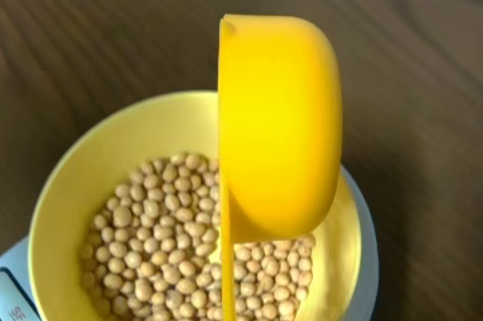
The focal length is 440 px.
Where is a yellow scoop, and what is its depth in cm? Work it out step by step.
Position in the image: (278, 79)
Opposite edges: (221, 188), (336, 188)
Apparent span = 336 - 221 = 115 px
True span ~ 3.0 cm
Depth = focal length * true span / apparent span = 440 * 3.0 / 115 = 11.5 cm
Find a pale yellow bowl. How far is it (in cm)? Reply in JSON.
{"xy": [166, 126], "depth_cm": 18.5}
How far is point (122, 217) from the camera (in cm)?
18.9
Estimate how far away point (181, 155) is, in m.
0.198
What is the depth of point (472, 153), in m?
0.258
